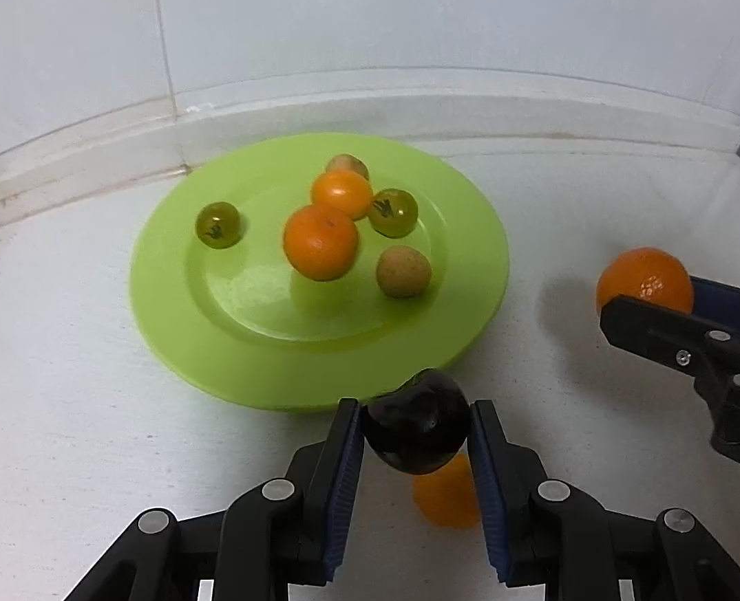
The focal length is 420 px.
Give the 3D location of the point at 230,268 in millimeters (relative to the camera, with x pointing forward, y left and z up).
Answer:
(238, 81, 19)

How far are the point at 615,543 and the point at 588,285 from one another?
0.712 ft

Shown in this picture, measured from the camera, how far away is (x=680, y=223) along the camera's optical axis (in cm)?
29.9

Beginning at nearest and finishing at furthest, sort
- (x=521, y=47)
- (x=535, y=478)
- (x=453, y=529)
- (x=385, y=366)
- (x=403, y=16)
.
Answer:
(x=535, y=478)
(x=453, y=529)
(x=385, y=366)
(x=403, y=16)
(x=521, y=47)

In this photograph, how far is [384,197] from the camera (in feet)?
0.80

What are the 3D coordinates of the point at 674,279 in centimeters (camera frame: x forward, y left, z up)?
(13.0, -11.5, 0.8)

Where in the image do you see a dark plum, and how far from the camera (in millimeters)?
(417, 430), 105 millimeters

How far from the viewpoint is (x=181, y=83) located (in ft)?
0.89

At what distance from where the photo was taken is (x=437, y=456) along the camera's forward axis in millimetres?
107

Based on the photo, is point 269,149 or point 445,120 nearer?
point 269,149

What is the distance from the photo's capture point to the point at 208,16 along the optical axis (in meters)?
0.23

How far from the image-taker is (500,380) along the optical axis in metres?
0.20

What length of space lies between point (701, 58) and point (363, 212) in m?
0.45

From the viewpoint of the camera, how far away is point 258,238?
0.830 feet

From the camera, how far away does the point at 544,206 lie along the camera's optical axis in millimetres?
295

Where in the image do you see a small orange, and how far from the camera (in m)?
[446, 498], 0.143 m

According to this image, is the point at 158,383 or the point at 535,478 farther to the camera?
the point at 158,383

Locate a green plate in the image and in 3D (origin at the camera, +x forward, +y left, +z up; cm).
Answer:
(214,313), at (21.4, 8.3, -0.7)

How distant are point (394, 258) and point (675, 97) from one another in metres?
0.44

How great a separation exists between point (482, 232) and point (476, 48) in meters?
0.18
